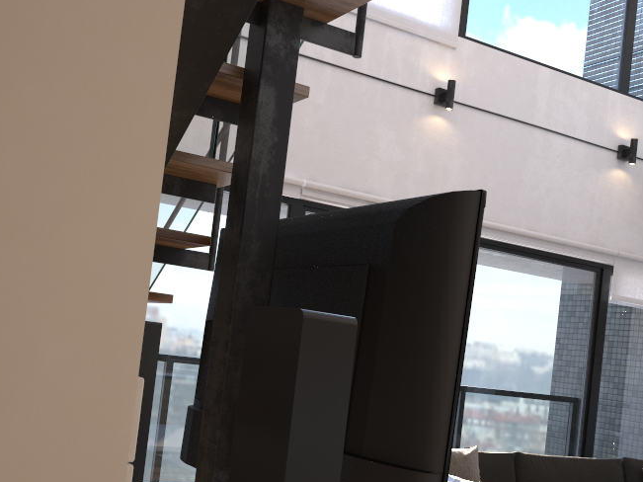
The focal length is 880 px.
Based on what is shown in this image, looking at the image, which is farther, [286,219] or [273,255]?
[286,219]

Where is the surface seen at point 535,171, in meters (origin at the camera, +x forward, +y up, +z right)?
(6.14, 0.47, 1.47)

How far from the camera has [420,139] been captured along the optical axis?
564 cm

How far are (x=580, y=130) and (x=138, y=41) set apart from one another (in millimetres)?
6187

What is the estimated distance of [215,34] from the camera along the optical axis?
6.13ft

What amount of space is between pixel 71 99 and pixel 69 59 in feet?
0.08

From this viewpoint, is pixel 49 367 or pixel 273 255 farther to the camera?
pixel 273 255

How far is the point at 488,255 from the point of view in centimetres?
600

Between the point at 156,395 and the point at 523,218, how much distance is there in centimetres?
284

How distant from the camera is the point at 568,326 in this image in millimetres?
6364

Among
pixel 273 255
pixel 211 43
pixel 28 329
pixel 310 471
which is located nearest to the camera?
pixel 28 329

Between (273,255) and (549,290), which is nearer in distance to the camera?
(273,255)

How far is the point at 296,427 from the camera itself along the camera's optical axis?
1013mm

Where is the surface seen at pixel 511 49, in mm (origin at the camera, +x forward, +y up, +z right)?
(6167, 1299, 1293)

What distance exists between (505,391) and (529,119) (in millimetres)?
1876

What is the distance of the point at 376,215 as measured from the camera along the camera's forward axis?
1.93 m

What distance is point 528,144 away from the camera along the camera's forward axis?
20.1ft

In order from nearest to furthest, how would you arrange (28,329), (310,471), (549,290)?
(28,329), (310,471), (549,290)

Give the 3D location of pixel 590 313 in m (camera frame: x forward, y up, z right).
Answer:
(6.48, -0.54, 1.97)

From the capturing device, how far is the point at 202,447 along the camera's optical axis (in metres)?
2.11

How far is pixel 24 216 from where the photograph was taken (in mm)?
505

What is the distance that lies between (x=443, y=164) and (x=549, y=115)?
3.32 feet

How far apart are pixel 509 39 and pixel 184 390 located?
330cm
